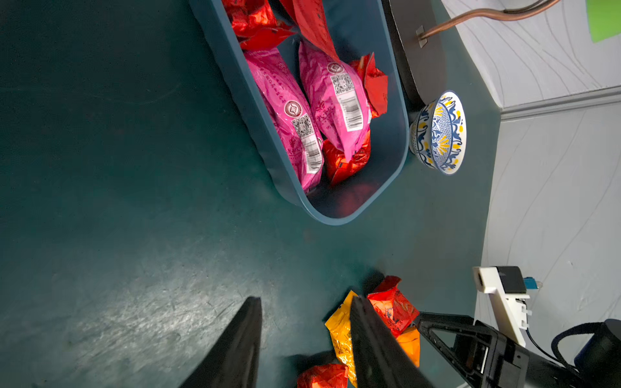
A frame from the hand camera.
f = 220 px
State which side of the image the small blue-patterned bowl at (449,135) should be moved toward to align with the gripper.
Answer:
left
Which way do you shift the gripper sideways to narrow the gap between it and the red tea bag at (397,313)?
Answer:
right
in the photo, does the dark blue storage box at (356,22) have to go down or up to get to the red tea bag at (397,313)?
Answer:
down
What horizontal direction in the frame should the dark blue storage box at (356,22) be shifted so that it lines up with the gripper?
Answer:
left
